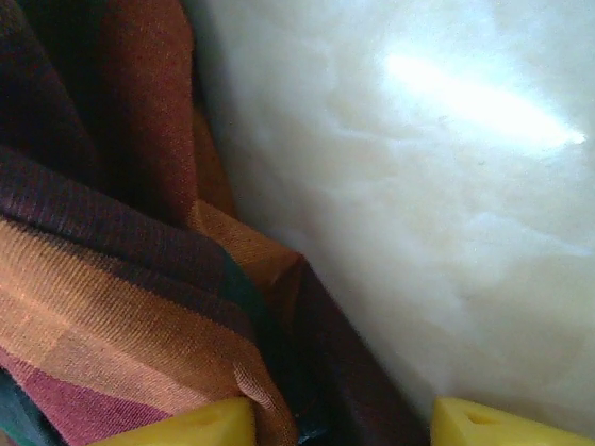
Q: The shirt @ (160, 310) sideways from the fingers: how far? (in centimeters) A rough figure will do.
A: The left/right gap between the gripper fingers and the shirt @ (160, 310) measures 3 cm left.
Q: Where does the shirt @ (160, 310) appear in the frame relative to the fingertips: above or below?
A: The shirt @ (160, 310) appears above the fingertips in the frame.
